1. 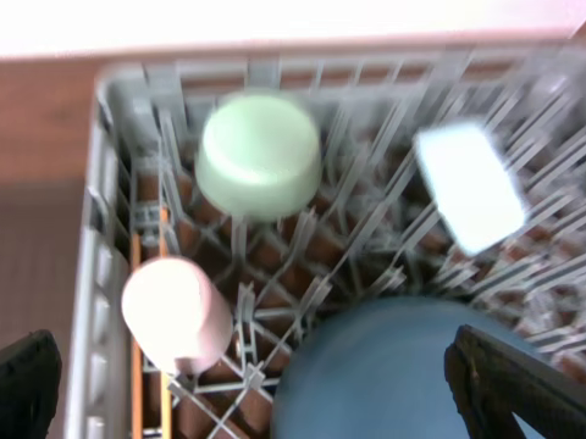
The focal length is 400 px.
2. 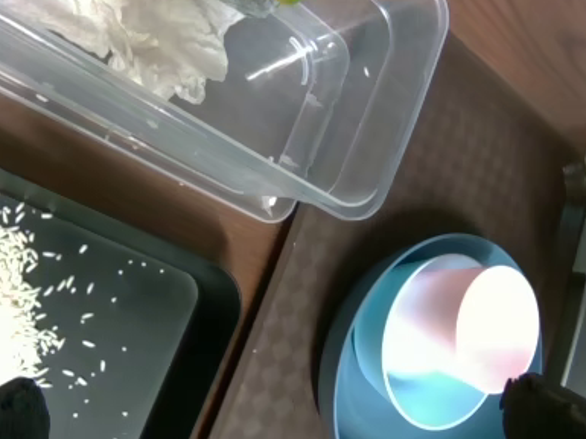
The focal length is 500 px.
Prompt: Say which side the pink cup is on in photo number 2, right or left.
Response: right

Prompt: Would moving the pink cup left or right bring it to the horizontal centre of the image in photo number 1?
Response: right

